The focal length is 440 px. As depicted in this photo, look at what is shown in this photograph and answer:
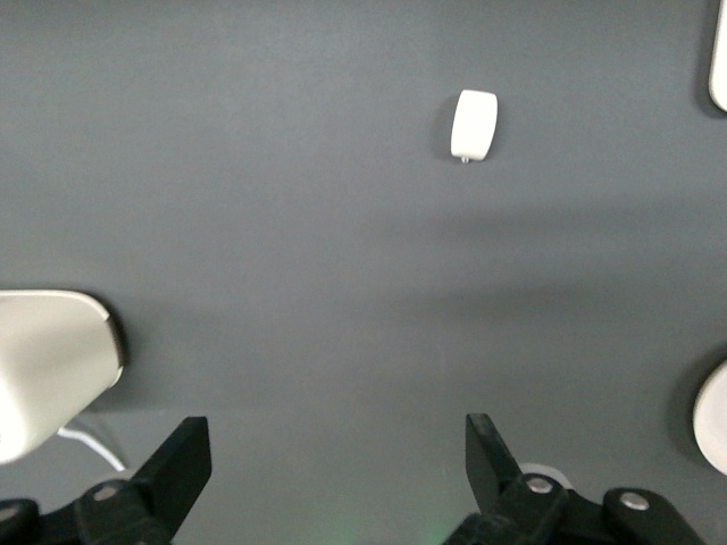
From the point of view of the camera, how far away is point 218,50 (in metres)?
0.44

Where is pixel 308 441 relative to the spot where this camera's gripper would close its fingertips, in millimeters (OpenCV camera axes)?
(-68, 157, 425)

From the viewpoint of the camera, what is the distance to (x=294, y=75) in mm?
440

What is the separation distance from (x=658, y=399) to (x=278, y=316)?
18.49 inches

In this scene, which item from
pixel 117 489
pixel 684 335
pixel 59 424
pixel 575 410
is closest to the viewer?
pixel 117 489

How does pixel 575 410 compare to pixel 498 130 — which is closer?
pixel 498 130

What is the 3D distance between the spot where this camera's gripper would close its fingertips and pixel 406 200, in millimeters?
345

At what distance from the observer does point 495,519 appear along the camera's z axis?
0.09 m

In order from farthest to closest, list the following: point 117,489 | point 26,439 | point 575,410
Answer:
point 575,410 > point 26,439 > point 117,489

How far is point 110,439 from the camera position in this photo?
24.21 inches

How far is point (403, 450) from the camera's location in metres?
0.58

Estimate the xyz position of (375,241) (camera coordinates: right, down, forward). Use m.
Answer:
(0.009, -0.040, 0.490)

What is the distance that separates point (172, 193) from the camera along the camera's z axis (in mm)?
491

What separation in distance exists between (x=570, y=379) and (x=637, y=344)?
8.5 centimetres

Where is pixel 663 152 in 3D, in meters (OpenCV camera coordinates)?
(0.298, -0.125, 0.437)

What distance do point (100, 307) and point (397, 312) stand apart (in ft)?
1.17

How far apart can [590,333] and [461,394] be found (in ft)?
0.55

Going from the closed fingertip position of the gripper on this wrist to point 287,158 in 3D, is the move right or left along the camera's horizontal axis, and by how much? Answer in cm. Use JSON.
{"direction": "left", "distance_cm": 7.4}

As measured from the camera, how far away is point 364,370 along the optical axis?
54.6cm

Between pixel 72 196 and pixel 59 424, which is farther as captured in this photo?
pixel 72 196

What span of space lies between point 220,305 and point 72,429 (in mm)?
304

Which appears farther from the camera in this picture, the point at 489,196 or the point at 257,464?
the point at 257,464

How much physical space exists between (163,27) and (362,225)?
0.922 ft

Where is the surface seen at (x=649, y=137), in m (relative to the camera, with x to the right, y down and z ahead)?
(0.281, -0.139, 0.434)

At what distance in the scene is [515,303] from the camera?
19.75 inches

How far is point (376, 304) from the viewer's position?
0.52 m

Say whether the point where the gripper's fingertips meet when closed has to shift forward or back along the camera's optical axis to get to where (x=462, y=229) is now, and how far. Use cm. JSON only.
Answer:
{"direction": "forward", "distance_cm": 31.5}
